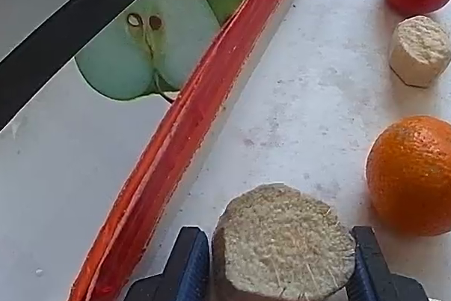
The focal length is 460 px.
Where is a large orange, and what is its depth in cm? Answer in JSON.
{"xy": [424, 171], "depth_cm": 12.1}
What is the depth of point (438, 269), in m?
0.139
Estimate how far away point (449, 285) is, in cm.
13.7
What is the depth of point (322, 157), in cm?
15.3
